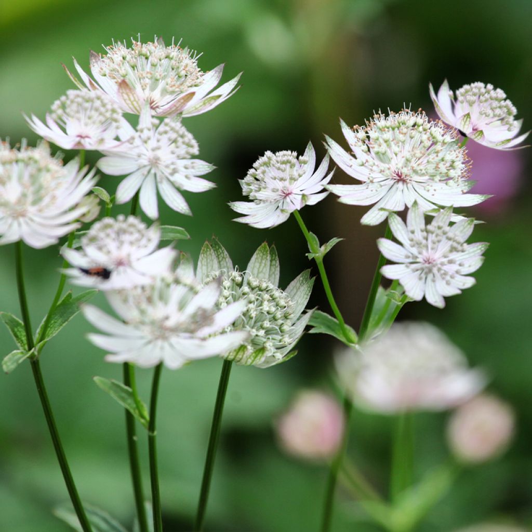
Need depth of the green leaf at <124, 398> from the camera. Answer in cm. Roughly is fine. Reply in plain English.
Around 18 cm.
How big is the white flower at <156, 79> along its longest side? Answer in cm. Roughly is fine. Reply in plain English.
3 cm.
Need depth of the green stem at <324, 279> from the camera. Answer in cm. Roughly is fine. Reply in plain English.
The green stem at <324, 279> sits about 19 cm away.
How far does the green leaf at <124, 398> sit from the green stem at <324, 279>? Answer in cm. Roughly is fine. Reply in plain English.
roughly 4 cm
